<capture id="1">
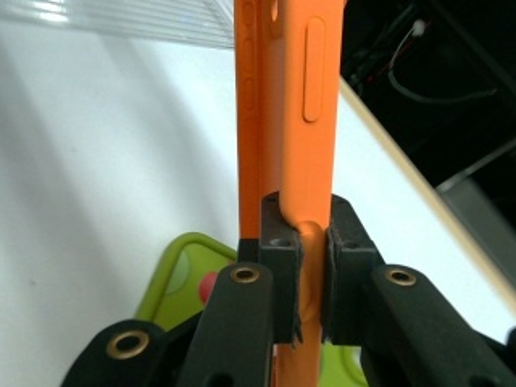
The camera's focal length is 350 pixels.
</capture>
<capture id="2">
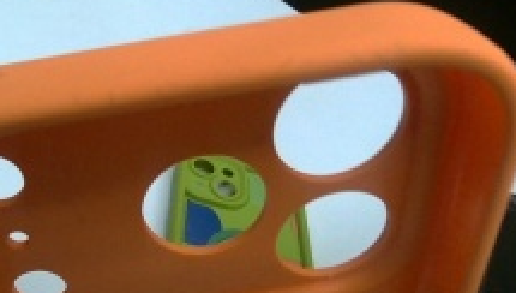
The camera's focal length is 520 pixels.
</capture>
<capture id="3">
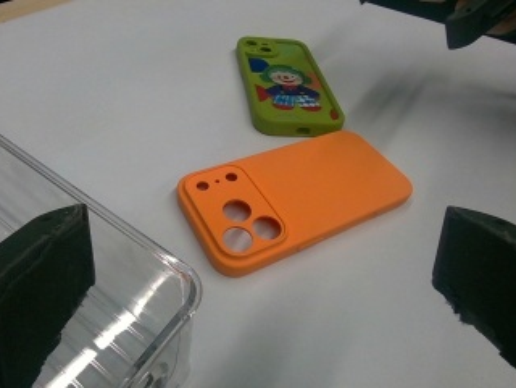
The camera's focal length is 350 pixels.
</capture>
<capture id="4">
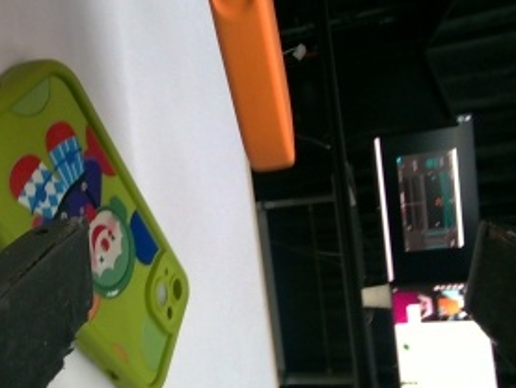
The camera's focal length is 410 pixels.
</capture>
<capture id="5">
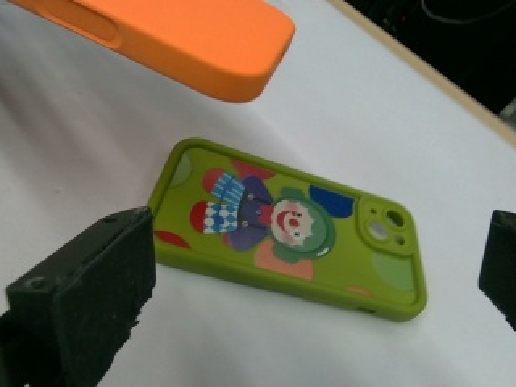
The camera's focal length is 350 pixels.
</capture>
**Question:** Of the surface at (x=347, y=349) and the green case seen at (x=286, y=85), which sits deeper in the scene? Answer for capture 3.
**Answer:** The green case seen at (x=286, y=85)

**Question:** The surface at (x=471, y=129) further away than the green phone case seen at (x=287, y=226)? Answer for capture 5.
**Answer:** Yep

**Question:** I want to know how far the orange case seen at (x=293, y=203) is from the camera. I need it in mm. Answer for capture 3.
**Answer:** 220 millimeters

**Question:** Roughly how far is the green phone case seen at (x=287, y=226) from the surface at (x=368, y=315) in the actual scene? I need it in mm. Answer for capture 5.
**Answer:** 62 millimeters

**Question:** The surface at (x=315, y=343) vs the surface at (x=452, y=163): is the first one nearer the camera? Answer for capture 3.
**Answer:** Yep

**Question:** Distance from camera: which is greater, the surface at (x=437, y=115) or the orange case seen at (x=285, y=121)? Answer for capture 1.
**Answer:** The surface at (x=437, y=115)

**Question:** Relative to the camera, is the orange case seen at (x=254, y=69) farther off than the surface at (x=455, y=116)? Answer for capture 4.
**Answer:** Nope

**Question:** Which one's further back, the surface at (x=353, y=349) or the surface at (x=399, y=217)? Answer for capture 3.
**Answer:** The surface at (x=399, y=217)

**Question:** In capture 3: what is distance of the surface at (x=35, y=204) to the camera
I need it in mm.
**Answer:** 201 millimeters

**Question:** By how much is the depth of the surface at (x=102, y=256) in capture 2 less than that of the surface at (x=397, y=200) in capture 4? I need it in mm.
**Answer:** 1418 millimeters

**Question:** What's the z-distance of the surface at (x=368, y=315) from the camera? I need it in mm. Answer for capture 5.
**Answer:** 178 millimeters

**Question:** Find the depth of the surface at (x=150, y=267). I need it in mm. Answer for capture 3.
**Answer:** 187 millimeters

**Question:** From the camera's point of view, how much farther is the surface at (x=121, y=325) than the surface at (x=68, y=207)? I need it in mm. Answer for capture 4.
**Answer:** 25 millimeters

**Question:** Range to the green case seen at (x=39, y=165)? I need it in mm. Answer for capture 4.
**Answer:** 141 millimeters

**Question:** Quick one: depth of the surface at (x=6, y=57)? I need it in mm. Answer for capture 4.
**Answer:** 145 millimeters

